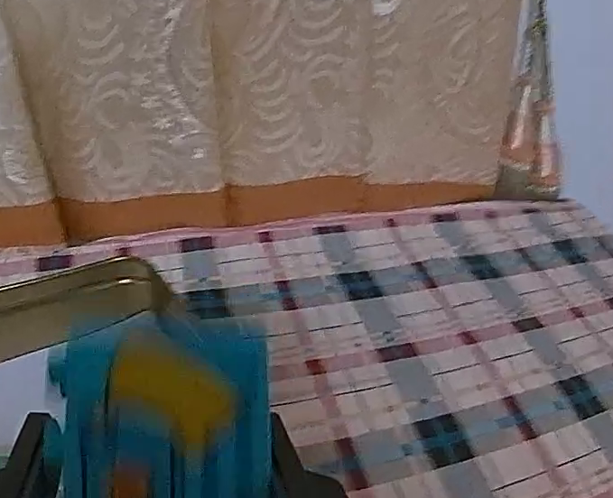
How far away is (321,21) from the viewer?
0.286 metres

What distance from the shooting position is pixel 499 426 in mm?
226

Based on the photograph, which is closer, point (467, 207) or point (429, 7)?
point (429, 7)

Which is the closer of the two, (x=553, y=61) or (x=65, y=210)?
(x=65, y=210)

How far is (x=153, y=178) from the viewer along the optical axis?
0.315 metres

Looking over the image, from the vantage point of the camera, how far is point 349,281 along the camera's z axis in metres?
0.309

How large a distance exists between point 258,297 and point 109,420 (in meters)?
0.199

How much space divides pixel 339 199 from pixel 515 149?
16.5 cm

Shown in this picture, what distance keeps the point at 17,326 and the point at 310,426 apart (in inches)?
5.10

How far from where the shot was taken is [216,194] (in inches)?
13.16

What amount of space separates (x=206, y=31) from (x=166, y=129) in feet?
0.202

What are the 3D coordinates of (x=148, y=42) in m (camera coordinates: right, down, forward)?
(-0.077, -0.109, 0.269)

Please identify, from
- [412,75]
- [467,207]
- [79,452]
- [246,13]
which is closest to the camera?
[79,452]

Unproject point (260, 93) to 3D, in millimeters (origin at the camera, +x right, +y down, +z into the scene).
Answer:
(-23, -87, 303)

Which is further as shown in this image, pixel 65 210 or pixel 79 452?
pixel 65 210

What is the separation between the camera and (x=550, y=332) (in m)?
0.284

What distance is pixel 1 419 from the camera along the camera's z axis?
188 millimetres

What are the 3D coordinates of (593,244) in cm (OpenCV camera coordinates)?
(21.6, -0.6, 37.2)

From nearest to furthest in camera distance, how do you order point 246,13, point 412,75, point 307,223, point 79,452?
point 79,452 < point 246,13 < point 412,75 < point 307,223

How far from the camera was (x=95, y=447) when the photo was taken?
0.287 feet

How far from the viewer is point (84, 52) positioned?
0.863 ft

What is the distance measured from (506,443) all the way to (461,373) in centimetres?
4.4

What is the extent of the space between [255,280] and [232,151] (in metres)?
0.078
